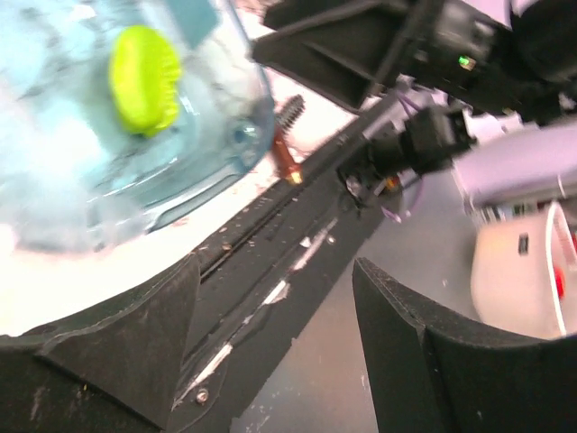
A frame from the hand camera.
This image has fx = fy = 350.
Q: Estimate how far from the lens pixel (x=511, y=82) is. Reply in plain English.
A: From where the picture was taken, pixel (x=511, y=82) is about 25.0 cm away.
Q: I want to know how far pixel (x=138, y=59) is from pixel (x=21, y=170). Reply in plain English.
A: The actual distance between pixel (x=138, y=59) and pixel (x=21, y=170) is close to 12.0 cm.
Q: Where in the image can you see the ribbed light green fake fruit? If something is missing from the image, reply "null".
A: (x=144, y=79)
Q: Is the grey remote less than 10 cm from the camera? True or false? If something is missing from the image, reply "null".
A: null
